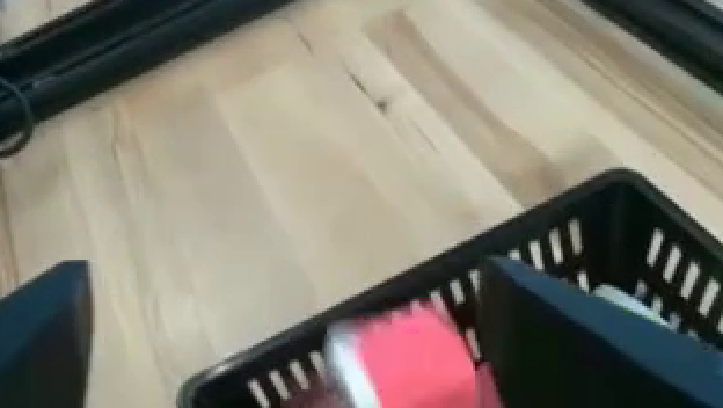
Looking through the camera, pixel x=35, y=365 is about 0.08 metres away.
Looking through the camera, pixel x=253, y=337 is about 0.30 metres away.
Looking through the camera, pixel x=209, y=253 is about 0.33 metres away.
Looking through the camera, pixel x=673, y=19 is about 0.34 metres away.
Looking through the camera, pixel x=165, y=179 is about 0.37 metres away.
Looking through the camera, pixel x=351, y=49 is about 0.40 metres away.
